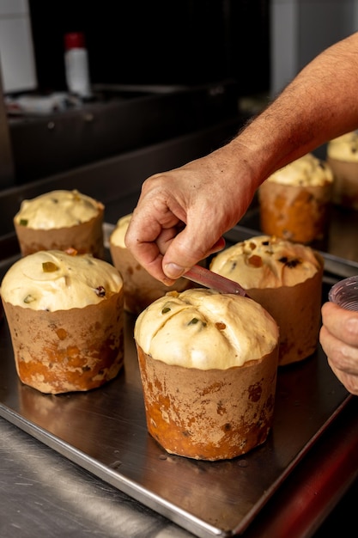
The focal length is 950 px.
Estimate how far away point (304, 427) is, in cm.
94.0
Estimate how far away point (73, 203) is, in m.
1.247
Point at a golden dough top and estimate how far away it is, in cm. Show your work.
Location: (206, 329)
Edge pixels: (136, 327), (276, 333)
Size in the image = sqrt((276 - 136)**2 + (333 - 327)**2) = 140 px
Physical size ~ 13.4 cm
Depth = focal length * physical size / size in the image = 950 * 13.4 / 140 = 90.9 cm
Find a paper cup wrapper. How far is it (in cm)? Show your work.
Location: (209, 406)
Edge pixels: (145, 405), (272, 408)
Size in the image = sqrt((272 - 145)**2 + (408 - 405)**2) = 127 px
Physical size ~ 12.1 cm
Depth = focal length * physical size / size in the image = 950 * 12.1 / 127 = 90.5 cm
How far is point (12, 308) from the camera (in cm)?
100.5
